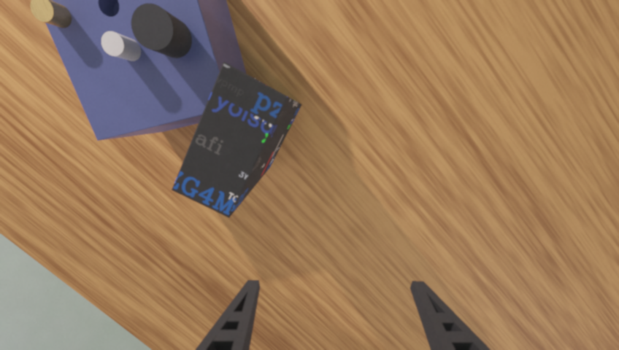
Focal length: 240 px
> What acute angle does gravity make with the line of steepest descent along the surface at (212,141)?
90°
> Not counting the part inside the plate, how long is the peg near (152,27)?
2.2cm
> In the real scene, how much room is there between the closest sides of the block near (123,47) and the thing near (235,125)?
0.5cm
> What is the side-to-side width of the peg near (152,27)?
2.3cm
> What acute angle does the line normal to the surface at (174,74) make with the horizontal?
90°
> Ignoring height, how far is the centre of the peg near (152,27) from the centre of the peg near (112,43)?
3.0cm
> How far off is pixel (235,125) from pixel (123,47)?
9.4cm
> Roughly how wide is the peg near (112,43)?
1.3cm
